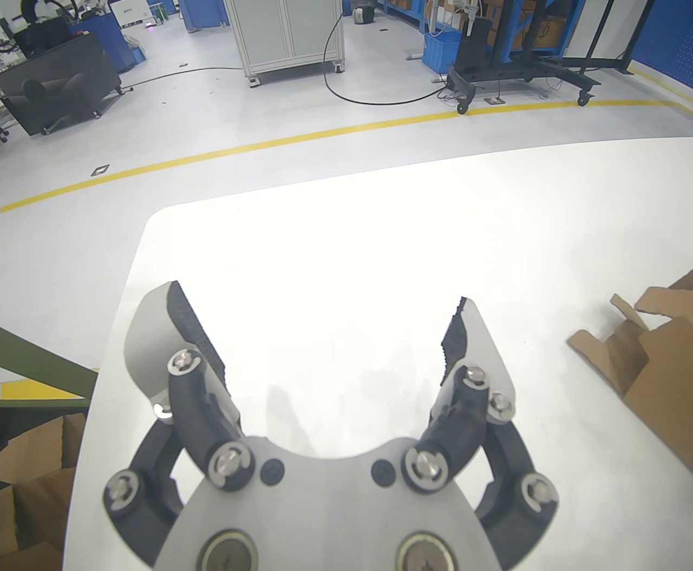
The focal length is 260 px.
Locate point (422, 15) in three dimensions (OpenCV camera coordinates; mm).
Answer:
(1168, -3543, 3106)

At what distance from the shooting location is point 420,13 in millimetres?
3170

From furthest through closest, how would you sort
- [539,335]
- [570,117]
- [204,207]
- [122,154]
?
[122,154] → [570,117] → [204,207] → [539,335]

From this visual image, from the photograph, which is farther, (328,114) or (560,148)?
(328,114)

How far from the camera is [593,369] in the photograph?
0.20 metres

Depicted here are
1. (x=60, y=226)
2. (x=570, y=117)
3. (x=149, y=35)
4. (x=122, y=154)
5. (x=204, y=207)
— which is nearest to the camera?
(x=204, y=207)

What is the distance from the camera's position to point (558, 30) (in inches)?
75.70

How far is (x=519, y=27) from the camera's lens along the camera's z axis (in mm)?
1885

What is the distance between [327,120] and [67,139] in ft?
8.29

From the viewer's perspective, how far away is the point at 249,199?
33.9 centimetres

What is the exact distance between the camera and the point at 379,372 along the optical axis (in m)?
0.21

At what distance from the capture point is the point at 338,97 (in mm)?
2093

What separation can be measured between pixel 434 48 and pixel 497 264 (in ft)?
9.82

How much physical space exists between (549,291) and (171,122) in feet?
9.44

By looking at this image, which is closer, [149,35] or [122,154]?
[122,154]

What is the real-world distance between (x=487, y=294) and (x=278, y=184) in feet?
4.65

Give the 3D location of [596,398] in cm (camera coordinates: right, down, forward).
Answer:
(20.6, 8.5, 18.6)

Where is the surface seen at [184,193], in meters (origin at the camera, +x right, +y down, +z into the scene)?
(-0.859, -0.557, 1.486)

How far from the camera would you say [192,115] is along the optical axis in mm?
2189

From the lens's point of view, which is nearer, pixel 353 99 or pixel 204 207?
pixel 204 207

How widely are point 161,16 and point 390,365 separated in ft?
32.62

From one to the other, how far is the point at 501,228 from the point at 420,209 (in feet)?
0.30

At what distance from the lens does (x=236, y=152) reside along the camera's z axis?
1.71 metres
